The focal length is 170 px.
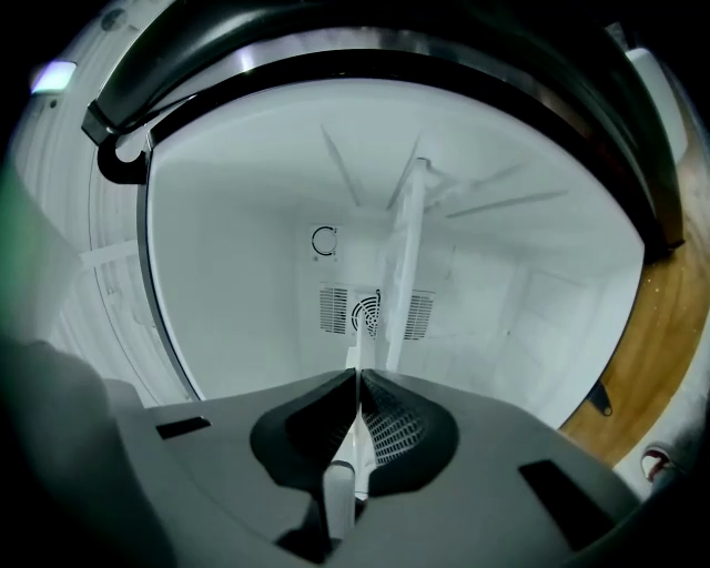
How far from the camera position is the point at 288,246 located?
0.268 meters

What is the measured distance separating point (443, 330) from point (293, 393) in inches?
12.23

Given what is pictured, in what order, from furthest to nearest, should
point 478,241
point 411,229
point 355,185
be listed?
point 478,241
point 355,185
point 411,229

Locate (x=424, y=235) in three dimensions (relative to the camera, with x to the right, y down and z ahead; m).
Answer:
(0.108, -0.085, 0.259)

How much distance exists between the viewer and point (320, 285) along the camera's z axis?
0.969 feet

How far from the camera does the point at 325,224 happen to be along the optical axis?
0.862ft

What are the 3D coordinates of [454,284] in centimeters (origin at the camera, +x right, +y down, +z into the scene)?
(17.4, -0.5, 28.0)

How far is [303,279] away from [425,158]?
0.263 m

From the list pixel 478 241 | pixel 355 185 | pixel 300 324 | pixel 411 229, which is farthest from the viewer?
pixel 300 324

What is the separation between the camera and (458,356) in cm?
32.1

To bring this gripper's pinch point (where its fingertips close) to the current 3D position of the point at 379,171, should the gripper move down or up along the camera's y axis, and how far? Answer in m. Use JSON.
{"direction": "up", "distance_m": 0.133}

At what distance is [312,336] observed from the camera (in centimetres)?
32.5

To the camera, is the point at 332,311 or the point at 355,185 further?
the point at 332,311

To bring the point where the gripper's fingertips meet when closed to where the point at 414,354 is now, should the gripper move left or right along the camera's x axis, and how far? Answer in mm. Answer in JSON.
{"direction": "right", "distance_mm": 123}

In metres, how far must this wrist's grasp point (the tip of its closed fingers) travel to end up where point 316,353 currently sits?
0.259

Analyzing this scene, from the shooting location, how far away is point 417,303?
0.965ft

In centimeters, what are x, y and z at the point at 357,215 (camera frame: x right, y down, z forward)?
(-0.1, -11.4, 25.5)

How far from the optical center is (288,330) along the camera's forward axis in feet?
0.973

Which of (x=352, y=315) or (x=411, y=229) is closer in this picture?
(x=411, y=229)

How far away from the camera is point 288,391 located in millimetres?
73

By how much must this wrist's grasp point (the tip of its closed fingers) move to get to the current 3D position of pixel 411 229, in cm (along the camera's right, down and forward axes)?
(4.3, -9.3, 0.2)

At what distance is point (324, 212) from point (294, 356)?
280mm

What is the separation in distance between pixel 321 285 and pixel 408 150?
0.252 m

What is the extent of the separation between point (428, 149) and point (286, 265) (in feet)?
0.859

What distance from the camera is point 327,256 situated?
0.917 ft

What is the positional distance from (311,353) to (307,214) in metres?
0.273
